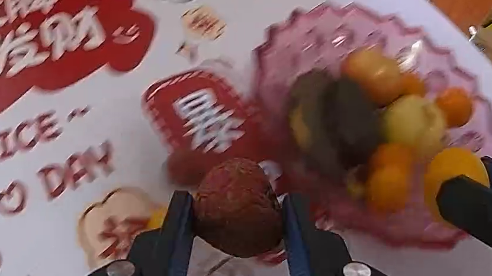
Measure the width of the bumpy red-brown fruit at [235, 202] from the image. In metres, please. 0.03 metres
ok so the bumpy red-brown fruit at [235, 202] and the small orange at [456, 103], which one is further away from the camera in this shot the small orange
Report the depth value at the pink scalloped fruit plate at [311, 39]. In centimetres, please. 37 centimetres
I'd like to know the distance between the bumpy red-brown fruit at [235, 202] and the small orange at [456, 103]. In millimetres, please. 318 millimetres
